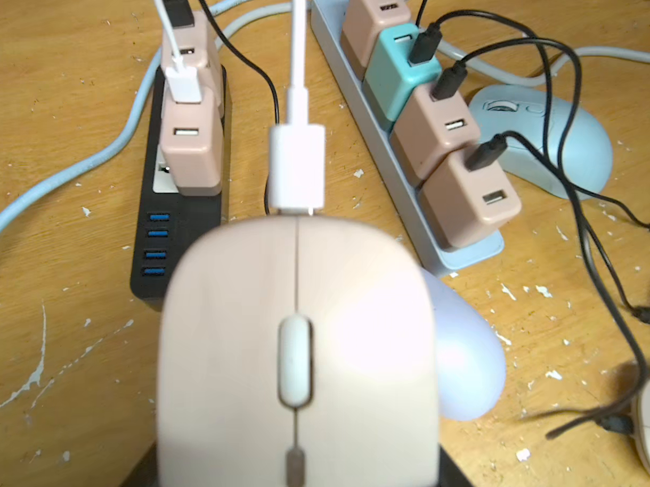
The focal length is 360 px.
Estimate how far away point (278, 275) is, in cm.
7.1
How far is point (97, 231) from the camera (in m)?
0.23
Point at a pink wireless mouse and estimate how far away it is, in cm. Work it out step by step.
Pixel: (299, 420)
Opposite edges: (157, 384), (436, 384)
Span in pixels = 436 - 157 = 279 px
True span: about 5.2 cm
Depth = focal length * true span / span in pixels = 360 * 5.2 / 279 = 6.7 cm
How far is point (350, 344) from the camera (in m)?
0.07
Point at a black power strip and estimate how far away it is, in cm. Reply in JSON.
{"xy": [178, 218], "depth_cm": 20.7}
